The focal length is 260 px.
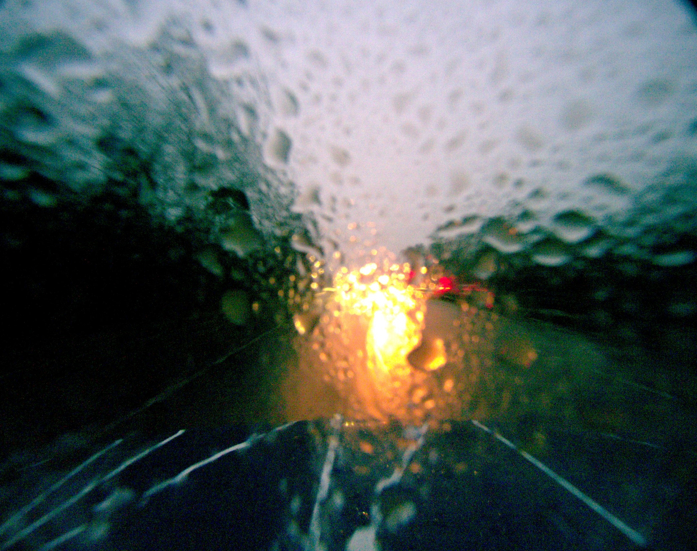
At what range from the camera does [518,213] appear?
174ft

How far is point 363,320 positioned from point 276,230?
41.3 metres

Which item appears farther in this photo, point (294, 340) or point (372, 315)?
point (372, 315)

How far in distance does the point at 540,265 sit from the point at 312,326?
1856 inches

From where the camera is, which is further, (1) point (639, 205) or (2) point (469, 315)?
(1) point (639, 205)

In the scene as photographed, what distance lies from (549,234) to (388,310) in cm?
3655

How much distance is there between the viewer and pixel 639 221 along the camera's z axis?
90.4ft

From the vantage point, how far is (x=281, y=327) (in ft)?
35.0

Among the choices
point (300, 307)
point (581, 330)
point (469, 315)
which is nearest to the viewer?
point (581, 330)

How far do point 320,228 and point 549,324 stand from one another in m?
38.8

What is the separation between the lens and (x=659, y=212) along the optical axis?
28442 millimetres

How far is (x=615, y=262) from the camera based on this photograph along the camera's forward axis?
29.4m

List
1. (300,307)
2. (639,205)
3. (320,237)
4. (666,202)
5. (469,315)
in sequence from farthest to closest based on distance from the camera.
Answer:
1. (320,237)
2. (639,205)
3. (666,202)
4. (300,307)
5. (469,315)

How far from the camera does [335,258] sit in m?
3.59

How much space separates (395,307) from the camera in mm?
18157

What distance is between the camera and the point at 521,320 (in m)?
12.3

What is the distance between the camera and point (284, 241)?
144 feet

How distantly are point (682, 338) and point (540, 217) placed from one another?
50.0 m

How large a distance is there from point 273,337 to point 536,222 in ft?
154

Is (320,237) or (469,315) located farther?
(320,237)

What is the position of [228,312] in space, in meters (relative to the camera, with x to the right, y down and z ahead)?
(-7.99, 2.42, 16.92)

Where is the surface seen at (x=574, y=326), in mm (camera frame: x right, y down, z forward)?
(8479, 1940, 10253)

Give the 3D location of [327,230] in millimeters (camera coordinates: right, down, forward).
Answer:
(-4027, -7761, 45992)
